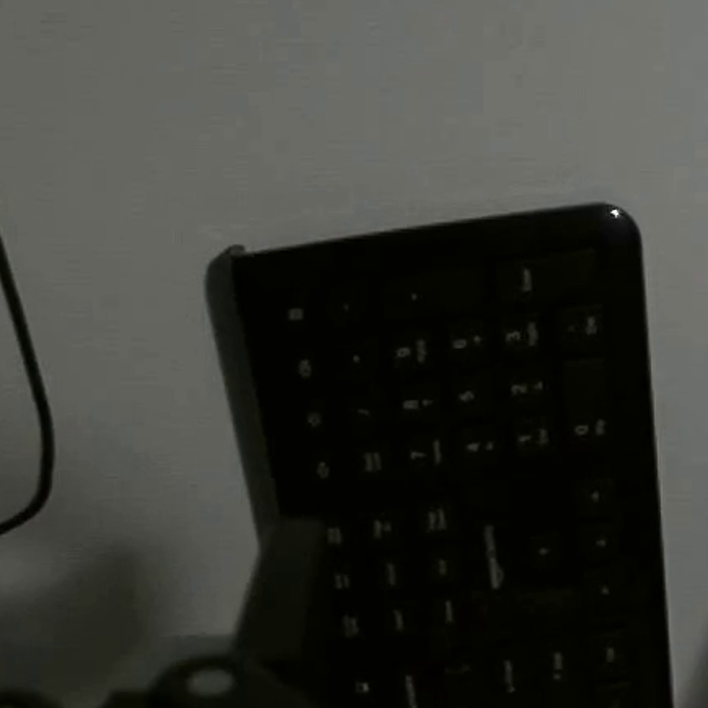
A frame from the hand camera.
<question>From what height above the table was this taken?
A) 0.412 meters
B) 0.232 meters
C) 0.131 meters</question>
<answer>A)</answer>
